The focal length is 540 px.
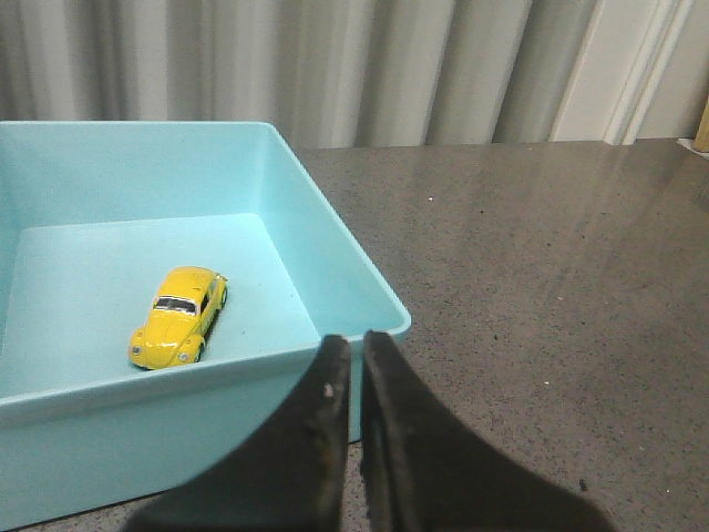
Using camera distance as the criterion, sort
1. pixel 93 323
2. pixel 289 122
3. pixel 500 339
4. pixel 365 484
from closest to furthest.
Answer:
1. pixel 365 484
2. pixel 93 323
3. pixel 500 339
4. pixel 289 122

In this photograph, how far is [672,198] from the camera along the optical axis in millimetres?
845

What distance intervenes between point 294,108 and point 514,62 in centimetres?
35.4

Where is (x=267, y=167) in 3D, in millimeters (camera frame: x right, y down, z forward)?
(-88, -76, 544)

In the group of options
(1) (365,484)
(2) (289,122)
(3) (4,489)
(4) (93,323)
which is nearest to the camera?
(3) (4,489)

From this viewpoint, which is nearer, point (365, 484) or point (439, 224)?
point (365, 484)

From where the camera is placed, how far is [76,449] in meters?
0.26

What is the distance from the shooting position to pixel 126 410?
260 millimetres

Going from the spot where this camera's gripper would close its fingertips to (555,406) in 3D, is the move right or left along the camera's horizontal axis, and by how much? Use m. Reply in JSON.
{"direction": "right", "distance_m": 0.155}

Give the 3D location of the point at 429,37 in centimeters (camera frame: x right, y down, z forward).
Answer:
(10.1, -28.4, 75.3)

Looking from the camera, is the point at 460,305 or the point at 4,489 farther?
the point at 460,305

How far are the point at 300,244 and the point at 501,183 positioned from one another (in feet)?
1.37

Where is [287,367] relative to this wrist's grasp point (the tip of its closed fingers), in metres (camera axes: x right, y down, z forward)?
(-0.036, 0.032, 0.173)

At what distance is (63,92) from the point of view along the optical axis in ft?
2.13

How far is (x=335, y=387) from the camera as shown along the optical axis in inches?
3.44

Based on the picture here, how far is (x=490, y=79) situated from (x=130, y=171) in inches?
21.47

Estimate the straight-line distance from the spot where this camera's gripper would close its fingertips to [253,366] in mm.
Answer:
172

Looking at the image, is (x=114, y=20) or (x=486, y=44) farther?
(x=486, y=44)

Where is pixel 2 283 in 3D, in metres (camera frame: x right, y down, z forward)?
(-0.262, 0.029, 0.410)

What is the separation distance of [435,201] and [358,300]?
1.175 ft

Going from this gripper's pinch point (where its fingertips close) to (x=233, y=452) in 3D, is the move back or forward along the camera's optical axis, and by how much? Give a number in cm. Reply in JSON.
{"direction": "back", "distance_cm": 4.8}

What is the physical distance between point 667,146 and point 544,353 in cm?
80.7

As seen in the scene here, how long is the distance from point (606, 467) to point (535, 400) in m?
0.06

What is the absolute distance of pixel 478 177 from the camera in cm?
78.3

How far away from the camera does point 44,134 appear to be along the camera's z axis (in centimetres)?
46.2

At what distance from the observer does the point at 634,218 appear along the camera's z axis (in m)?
0.76

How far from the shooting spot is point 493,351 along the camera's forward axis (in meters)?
0.47
